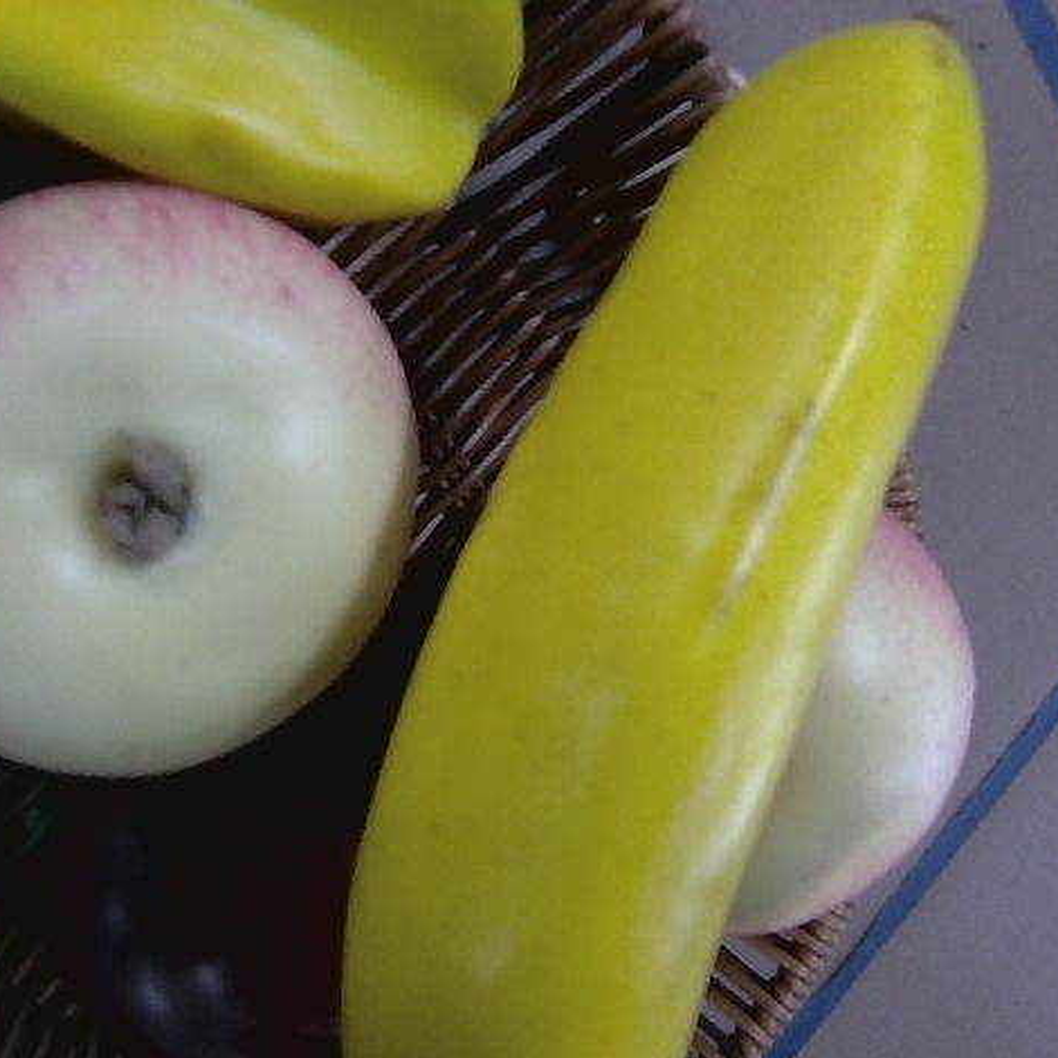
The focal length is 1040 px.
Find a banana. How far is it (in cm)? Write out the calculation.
Pixel: (621, 657)
Edges: (493, 497), (833, 621)
Span in the image = √((833 − 493)² + (621 − 497)²) = 362 px
True span ≈ 3.8 cm
Distance = focal length × true span / span in the image = 1040 × 3.8 / 362 = 10.9 cm
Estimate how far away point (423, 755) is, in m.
0.112
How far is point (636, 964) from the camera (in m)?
0.103
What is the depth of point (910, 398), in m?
0.111
